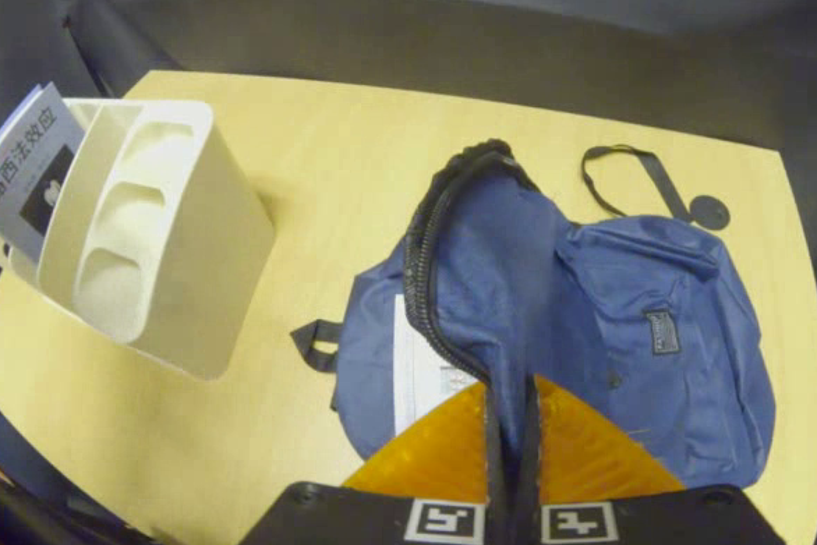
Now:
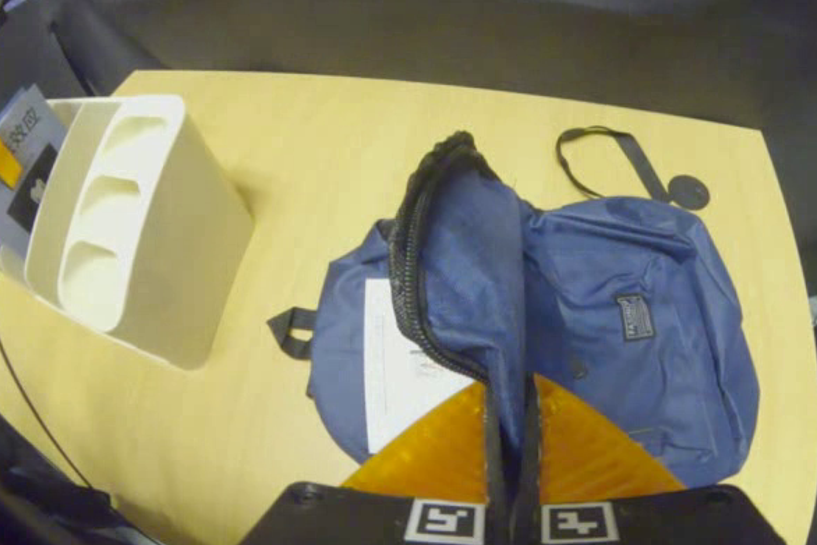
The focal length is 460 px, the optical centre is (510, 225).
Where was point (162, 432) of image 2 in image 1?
[178, 442]
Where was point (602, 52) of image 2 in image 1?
[629, 70]
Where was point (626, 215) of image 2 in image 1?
[656, 233]
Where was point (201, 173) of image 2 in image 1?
[224, 181]
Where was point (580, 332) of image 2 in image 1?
[615, 345]
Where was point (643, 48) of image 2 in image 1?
[670, 67]
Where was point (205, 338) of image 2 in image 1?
[225, 348]
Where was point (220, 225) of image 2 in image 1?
[242, 233]
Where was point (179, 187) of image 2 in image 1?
[202, 196]
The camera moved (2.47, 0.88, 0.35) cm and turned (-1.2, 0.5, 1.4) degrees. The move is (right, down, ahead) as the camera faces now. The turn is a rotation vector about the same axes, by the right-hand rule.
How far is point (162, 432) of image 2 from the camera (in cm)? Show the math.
Match in image 1: (178, 442)
Lens distortion: too large to triangulate
Estimated depth: about 31.5 cm
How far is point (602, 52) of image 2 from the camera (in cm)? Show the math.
Match in image 1: (629, 70)
Lens distortion: too large to triangulate
Estimated depth: about 53.5 cm
